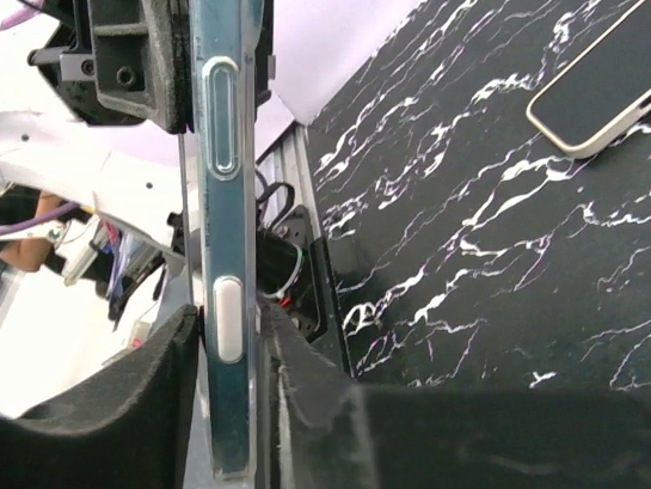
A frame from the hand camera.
(1) What depth would a depth sensor at the camera report for point x=11, y=317?
Solution: 2.238 m
(2) Of point x=569, y=352 and point x=521, y=178, which lies nearer to the camera?
Solution: point x=569, y=352
(3) If I'm looking through this camera, how far away is point x=268, y=142?
Solution: 0.782 m
(4) Can you tell me which is farther away, point x=591, y=383 or point x=387, y=343?
Solution: point x=387, y=343
(5) Would you say point x=639, y=77 sits under 0.2 m away from the camera?
Solution: no
